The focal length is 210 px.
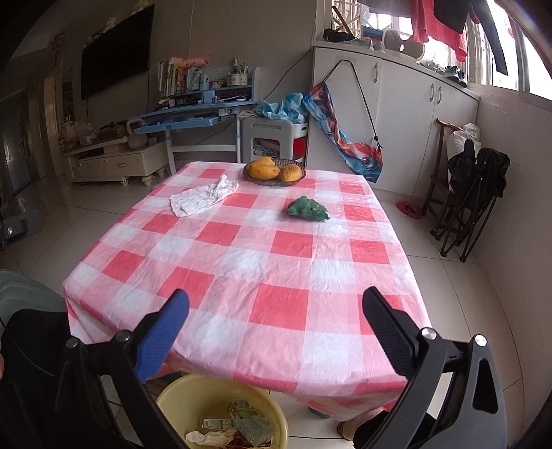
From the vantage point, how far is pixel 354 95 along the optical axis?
38.41 inches

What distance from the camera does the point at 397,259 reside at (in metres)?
0.268

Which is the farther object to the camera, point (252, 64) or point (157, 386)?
point (252, 64)

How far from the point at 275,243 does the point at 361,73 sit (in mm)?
1191

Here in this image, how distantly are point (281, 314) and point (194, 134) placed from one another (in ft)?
5.486

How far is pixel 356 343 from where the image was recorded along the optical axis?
6.79 inches

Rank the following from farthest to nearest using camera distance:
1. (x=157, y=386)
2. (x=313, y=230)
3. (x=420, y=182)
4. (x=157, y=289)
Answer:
(x=420, y=182)
(x=157, y=386)
(x=313, y=230)
(x=157, y=289)

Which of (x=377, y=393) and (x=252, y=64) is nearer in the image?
(x=377, y=393)

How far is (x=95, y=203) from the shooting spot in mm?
1248

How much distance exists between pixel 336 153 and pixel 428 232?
0.755 metres

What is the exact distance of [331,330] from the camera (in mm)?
187

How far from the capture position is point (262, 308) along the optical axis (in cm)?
21.0

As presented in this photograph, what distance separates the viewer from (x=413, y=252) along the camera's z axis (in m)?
0.924

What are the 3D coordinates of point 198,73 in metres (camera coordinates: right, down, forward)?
(-0.557, -1.135, 1.138)

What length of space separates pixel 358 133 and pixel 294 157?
0.419m

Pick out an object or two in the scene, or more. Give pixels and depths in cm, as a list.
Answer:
- red-and-white checked counter (242, 263): 26.5 cm
- crumpled white paper tissue (202, 199): 39.2 cm
- yellow plastic bin (179, 397): 26.4 cm

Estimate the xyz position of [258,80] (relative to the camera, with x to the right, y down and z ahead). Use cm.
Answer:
(-11.8, -101.7, 116.5)

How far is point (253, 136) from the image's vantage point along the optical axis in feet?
4.015
